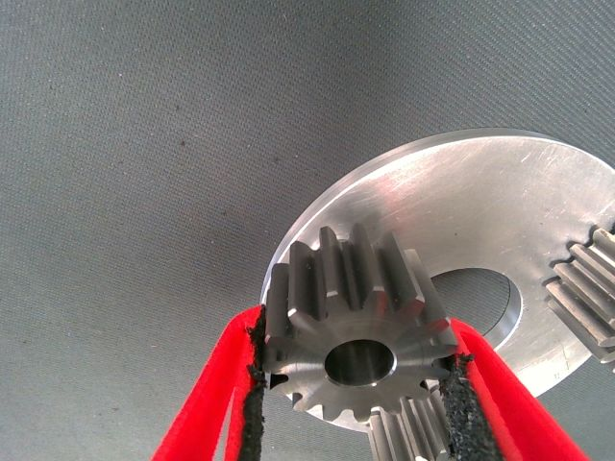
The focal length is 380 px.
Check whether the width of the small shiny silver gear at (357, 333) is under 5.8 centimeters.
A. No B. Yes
B.
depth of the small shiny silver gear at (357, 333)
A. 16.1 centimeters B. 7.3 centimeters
B.
